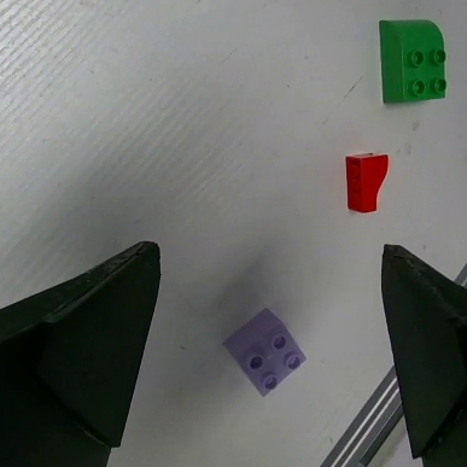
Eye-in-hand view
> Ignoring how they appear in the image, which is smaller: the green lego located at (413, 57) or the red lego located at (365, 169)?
red lego
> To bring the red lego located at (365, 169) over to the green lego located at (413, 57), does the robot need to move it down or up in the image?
up
